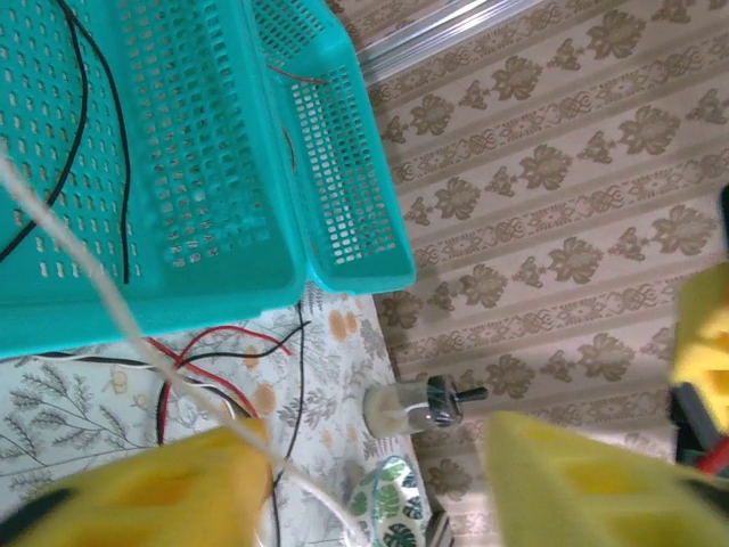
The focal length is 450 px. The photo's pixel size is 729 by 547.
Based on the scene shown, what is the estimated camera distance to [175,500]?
0.208 feet

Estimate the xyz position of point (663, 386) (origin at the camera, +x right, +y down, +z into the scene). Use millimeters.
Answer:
(395, 151, 588)

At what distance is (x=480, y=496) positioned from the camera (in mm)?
684

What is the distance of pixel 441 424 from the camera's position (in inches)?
20.54

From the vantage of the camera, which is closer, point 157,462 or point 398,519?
point 157,462

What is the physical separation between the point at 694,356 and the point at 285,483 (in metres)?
0.353

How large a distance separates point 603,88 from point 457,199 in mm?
249

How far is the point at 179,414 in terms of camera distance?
0.309 m

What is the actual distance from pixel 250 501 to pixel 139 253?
0.911 feet

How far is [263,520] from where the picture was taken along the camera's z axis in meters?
0.349

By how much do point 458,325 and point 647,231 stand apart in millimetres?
290

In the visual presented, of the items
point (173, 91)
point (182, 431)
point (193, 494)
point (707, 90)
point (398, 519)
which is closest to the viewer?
point (193, 494)

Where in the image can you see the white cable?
[117,305]

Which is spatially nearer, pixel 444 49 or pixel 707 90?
pixel 707 90

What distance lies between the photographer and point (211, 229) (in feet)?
1.044

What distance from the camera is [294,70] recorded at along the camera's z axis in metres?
0.586

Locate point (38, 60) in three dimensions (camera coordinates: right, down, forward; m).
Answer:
(-0.214, -0.138, 0.285)

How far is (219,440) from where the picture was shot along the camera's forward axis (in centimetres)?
8.1
